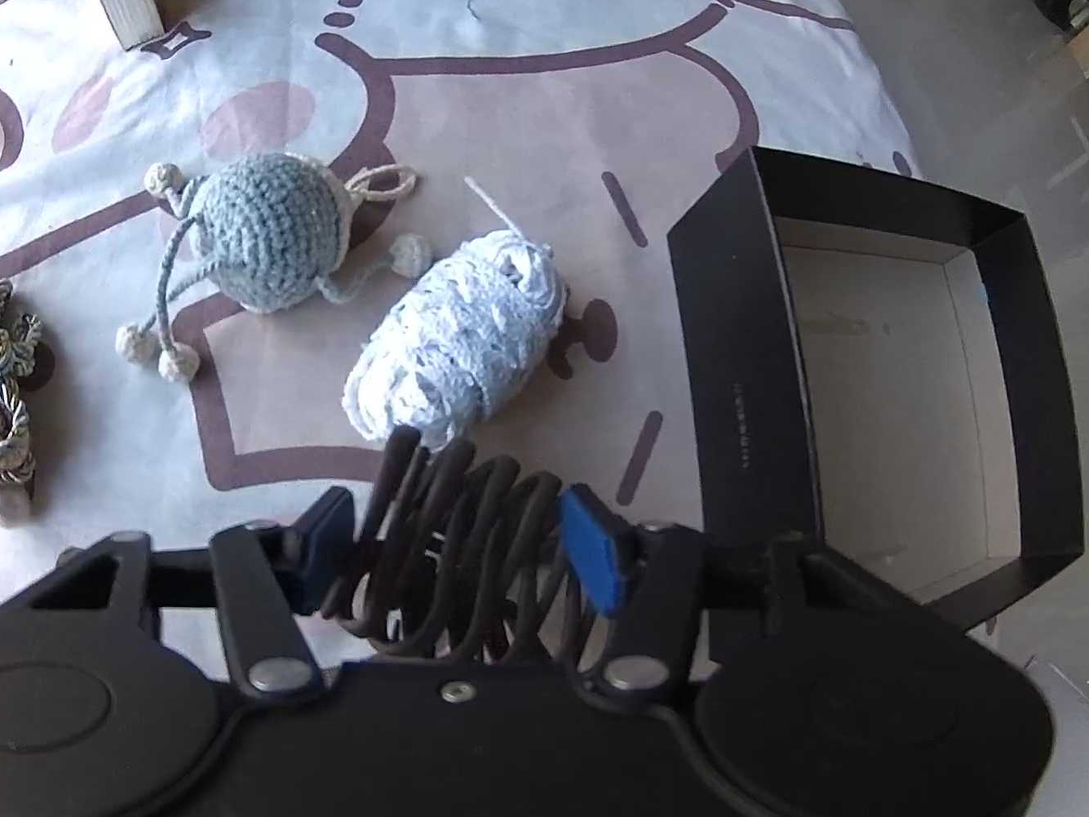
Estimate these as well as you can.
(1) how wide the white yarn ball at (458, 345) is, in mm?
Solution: about 45 millimeters
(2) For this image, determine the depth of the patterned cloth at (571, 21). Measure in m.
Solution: about 0.273 meters
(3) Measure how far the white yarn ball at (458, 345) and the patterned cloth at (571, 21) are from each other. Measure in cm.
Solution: about 20.0 centimeters
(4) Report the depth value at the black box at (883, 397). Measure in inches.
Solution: about 9.3 inches
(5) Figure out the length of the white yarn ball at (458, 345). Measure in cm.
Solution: about 8.2 centimeters
